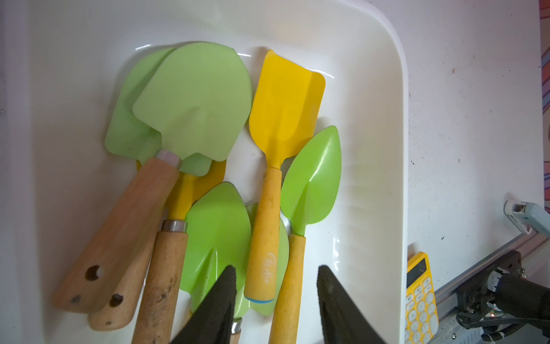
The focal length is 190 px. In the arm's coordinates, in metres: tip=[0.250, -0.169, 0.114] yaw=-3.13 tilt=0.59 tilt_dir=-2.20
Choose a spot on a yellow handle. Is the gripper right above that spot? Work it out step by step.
Yellow handle: at (264, 246)
Spot straight below the gripper: (242, 230)
Error right in the picture ~ 0.013 m
Error up in the picture ~ -0.008 m
Picture right, in the arm's axes = (cos(yaw), sin(yaw)) = (cos(-3.13), sin(-3.13)) = (-1.000, -0.012)
Picture up, in the arm's axes = (-sin(yaw), cos(yaw)) = (0.012, -1.000)
Move = error right * picture right + error up * picture up = 0.013 * (-1.000, -0.012) + (-0.008) * (0.012, -1.000) = (-0.013, 0.008) m
Target = tip + move = (0.250, -0.169) + (-0.013, 0.008) = (0.237, -0.161) m
Distance to move = sqrt((-0.013)**2 + 0.008**2) = 0.015 m
Lined up (within 0.02 m)? 0.015 < 0.02, so yes
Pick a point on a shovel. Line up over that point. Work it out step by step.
Shovel: at (291, 87)
Spot straight below the gripper: (242, 230)
Error right in the picture ~ 0.045 m
Error up in the picture ~ 0.121 m
Picture right, in the arm's axes = (cos(yaw), sin(yaw)) = (cos(-3.13), sin(-3.13)) = (-1.000, -0.012)
Picture up, in the arm's axes = (-sin(yaw), cos(yaw)) = (0.012, -1.000)
Move = error right * picture right + error up * picture up = 0.045 * (-1.000, -0.012) + 0.121 * (0.012, -1.000) = (-0.044, -0.122) m
Target = tip + move = (0.250, -0.169) + (-0.044, -0.122) = (0.206, -0.291) m
Distance to move = sqrt((-0.044)**2 + (-0.122)**2) = 0.130 m
Lined up before the move (within 0.02 m)? 0.130 >= 0.02, so no
